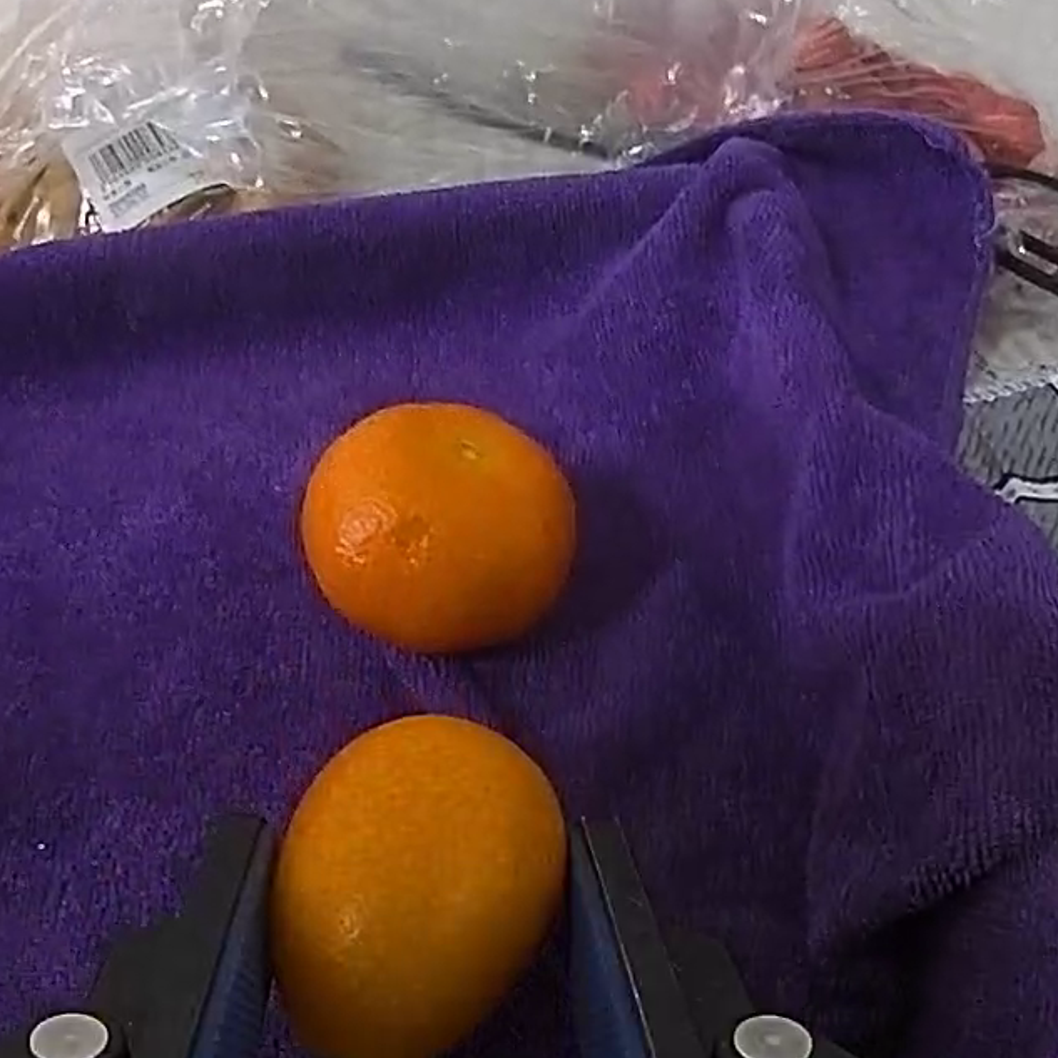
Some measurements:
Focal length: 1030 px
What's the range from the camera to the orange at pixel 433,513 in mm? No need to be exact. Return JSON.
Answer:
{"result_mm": 143}
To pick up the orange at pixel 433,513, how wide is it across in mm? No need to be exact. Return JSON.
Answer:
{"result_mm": 40}
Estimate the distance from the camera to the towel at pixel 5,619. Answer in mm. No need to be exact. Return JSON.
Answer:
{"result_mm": 177}
